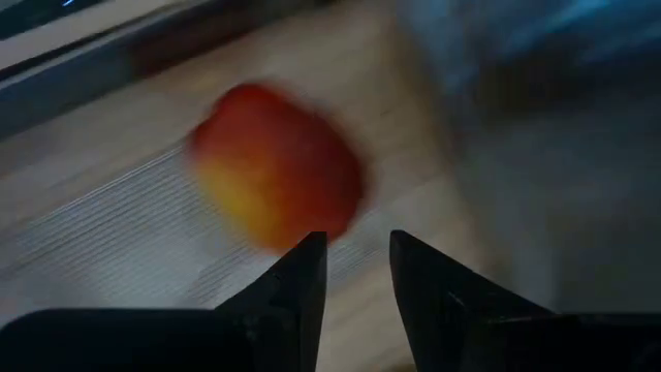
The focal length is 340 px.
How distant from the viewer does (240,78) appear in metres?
0.19

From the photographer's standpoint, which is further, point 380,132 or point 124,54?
point 380,132

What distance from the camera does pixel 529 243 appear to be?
0.22 metres

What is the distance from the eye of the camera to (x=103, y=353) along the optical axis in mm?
35

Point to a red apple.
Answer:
[274,166]

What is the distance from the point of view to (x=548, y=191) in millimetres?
222

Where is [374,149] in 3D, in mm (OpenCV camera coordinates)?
(26, -25, 207)

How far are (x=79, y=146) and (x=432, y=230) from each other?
20.9 cm

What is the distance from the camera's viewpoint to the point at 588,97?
0.23m

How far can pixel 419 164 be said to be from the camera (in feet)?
0.70

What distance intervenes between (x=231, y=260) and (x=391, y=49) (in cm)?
15.9

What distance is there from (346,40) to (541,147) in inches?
5.71

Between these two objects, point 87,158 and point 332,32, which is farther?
point 332,32

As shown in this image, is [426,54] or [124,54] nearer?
[124,54]

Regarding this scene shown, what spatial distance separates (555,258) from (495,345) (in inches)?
8.66

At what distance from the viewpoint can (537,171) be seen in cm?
22.0

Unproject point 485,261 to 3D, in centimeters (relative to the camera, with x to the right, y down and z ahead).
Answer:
(10.5, 5.0, 22.8)

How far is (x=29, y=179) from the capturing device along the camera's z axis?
16.8cm
